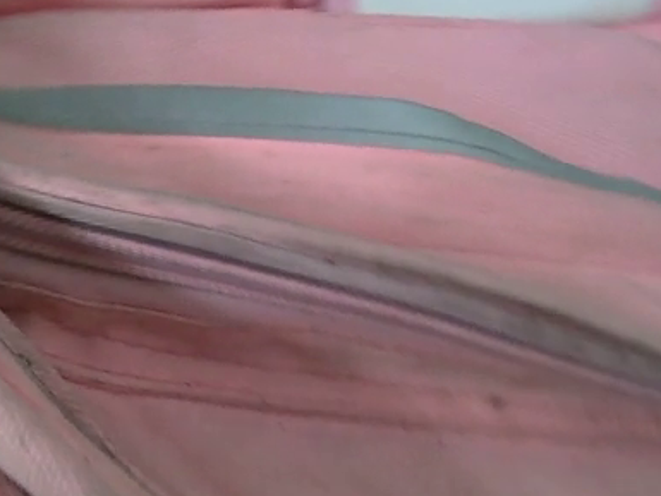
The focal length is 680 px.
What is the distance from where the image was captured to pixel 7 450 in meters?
0.071

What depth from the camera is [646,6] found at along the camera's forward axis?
0.247 metres

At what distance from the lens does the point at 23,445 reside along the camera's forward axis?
71mm

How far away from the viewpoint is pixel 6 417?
7.2 cm
